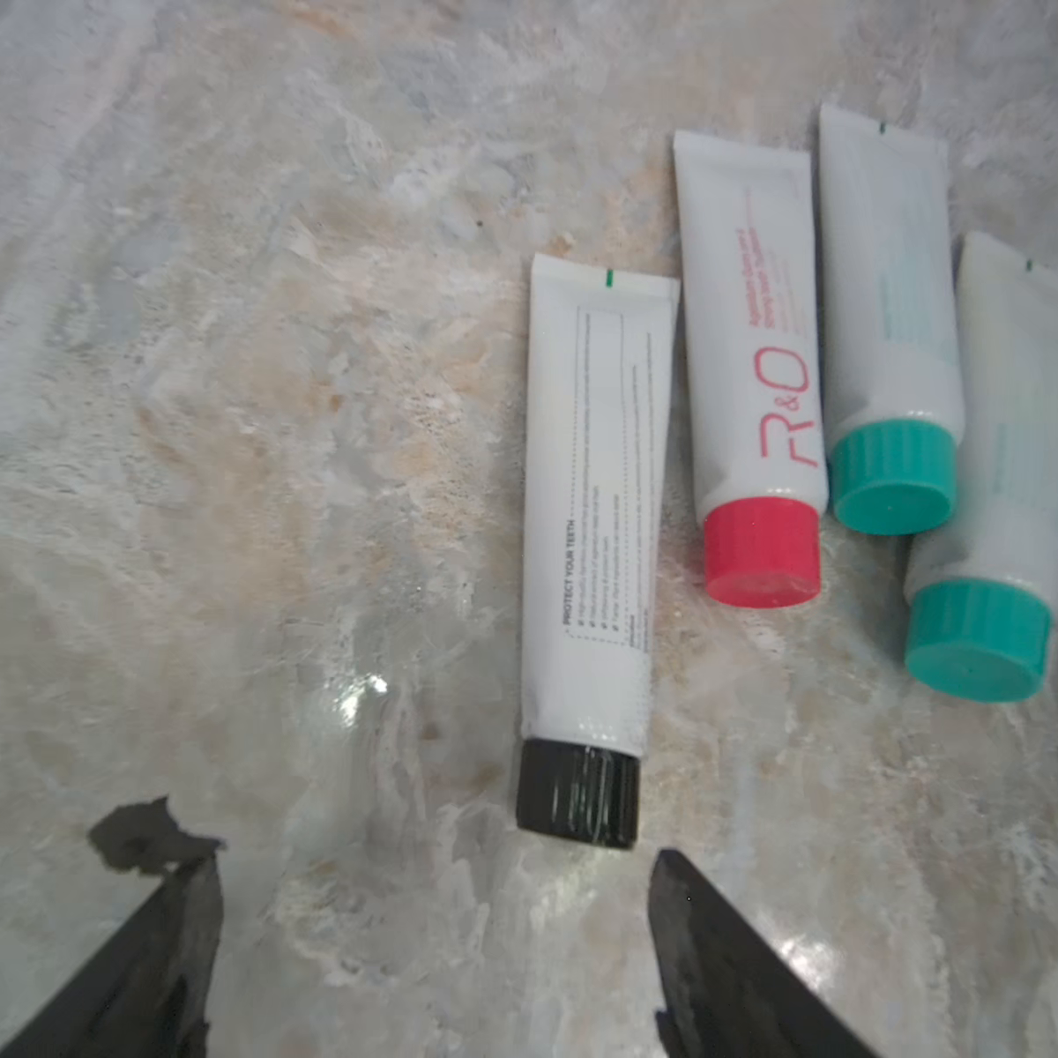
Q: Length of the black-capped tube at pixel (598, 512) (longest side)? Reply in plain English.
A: The actual length of the black-capped tube at pixel (598, 512) is close to 15.1cm.
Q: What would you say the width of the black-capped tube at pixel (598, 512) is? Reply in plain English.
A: To fit around the black-capped tube at pixel (598, 512), the fingers should spread 3.5cm.
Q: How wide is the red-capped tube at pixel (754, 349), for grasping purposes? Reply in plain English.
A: The span of the red-capped tube at pixel (754, 349) from edge to edge is 3.6cm.
